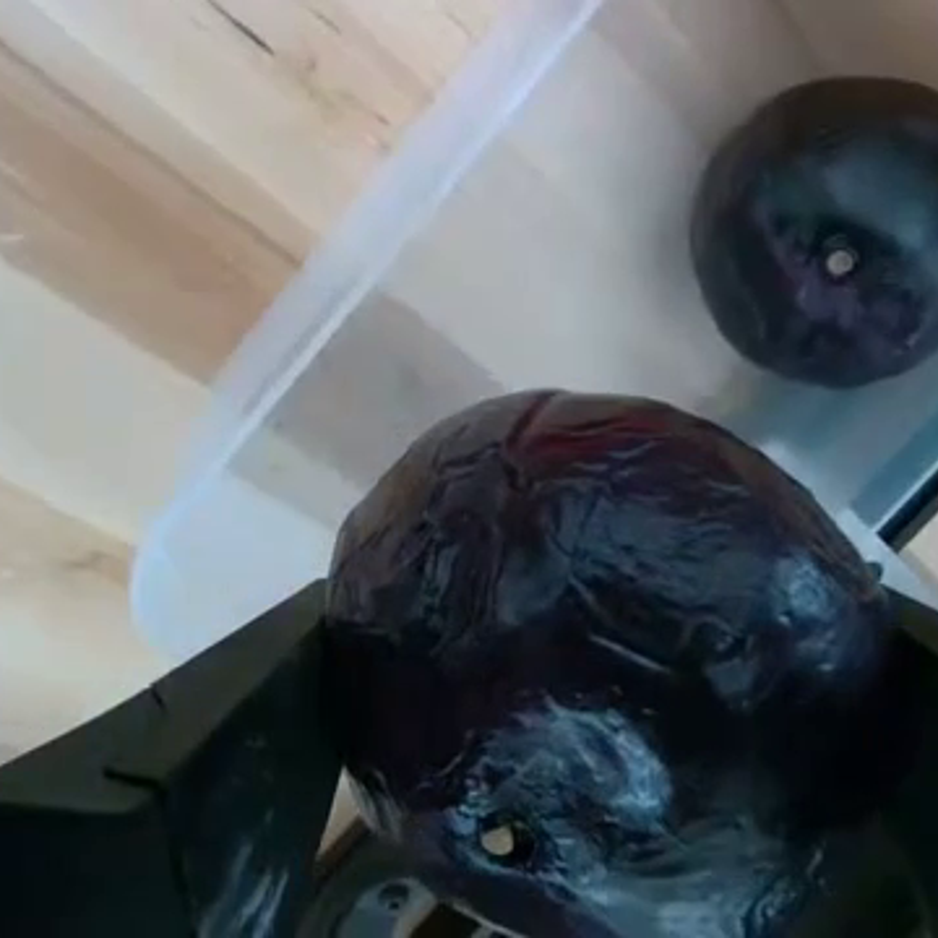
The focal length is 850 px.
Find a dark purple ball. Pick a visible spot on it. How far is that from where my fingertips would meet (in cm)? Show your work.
Where the fingertips would meet: pixel (593, 619), depth: about 10.9 cm
Dark purple ball: pixel (597, 626), depth: about 7.6 cm
Forward = object depth - fingertip depth = 7.6 - 10.9 = -3.3 cm
Right of the fingertips: about -0.3 cm
Down from the fingertips: about -0.5 cm
Total distance = sqrt(forward^2 + right^2 + down^2) = sqrt((-3.3)^2 + (-0.3)^2 + (-0.5)^2) = 3.4 cm
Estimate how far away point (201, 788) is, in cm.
6.5
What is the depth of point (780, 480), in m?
0.086
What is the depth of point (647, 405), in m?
0.090
